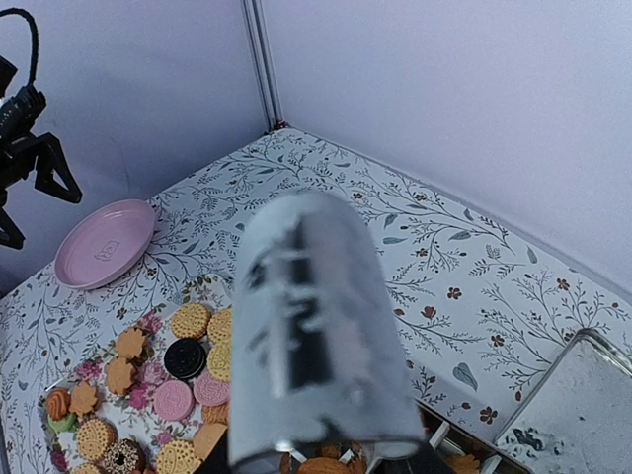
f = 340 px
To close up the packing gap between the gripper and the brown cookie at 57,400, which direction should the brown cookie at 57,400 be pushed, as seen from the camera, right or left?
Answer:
right
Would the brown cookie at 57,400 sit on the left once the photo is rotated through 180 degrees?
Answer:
no
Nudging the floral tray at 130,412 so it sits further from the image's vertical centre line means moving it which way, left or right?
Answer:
left
